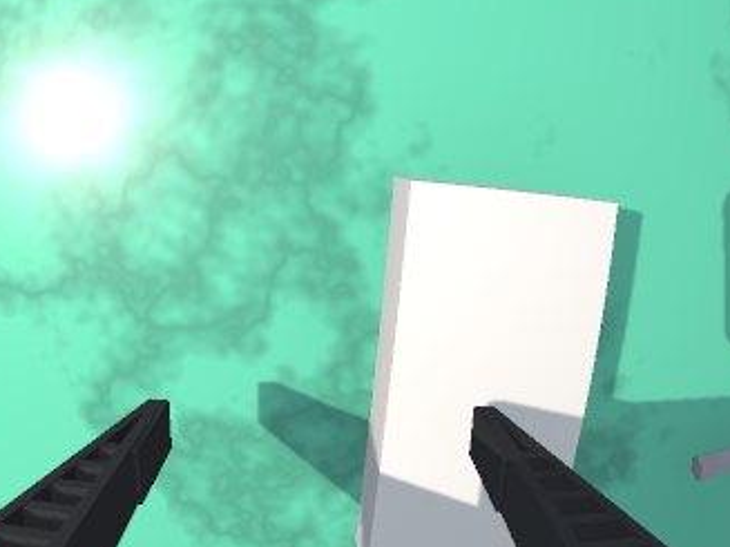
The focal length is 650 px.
What is the distance between the camera and the block at x=458, y=349 (mm)? No need to be exact. 145 mm
what depth is pixel x=583, y=228 at
[mm] No need to be exact. 142 mm
what is distance of pixel x=50, y=329 to the camera
[mm] No need to be exact. 171 mm
How far is pixel x=239, y=304 from where the picture was taken (mm)? No need to be exact. 173 mm
Quick check: how far is the block at x=458, y=349 from pixel x=179, y=458 (mm)? No need to be exact. 92 mm
Report the depth value at pixel x=179, y=458. [mm] No need to be exact. 180 mm
Quick check: how far is pixel x=331, y=394 from pixel x=50, y=329 (mm)? No need to be exact. 84 mm
